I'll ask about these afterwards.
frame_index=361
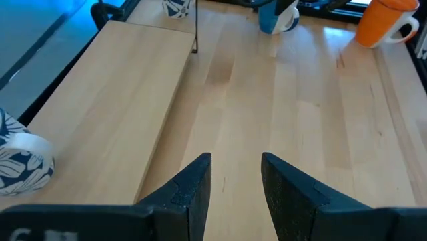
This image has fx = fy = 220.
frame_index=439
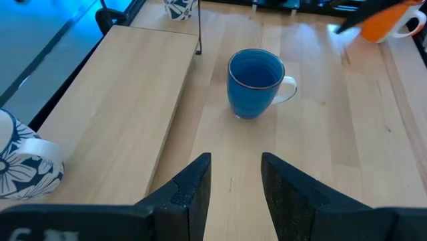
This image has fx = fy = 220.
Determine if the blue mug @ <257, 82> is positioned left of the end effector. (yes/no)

no

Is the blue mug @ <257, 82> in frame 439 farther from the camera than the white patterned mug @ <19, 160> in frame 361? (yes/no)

yes

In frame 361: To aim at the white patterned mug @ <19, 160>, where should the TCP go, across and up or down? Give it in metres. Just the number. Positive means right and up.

[-0.218, -0.060]

